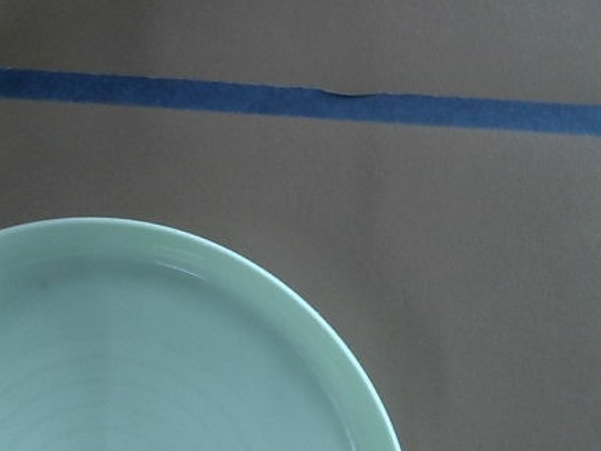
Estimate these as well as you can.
The point at column 125, row 308 lies at roughly 19.7 cm from the camera.
The camera's distance to the point at column 118, row 103 comes out to 21.1 cm.
A string stretched from the point at column 339, row 50 to the point at column 392, row 421 would measure 12.0 cm.
The point at column 430, row 249 lies at roughly 20.5 cm from the camera.
The real-world distance between the point at column 118, row 103 and the point at column 314, row 163 is approximately 6.7 cm.
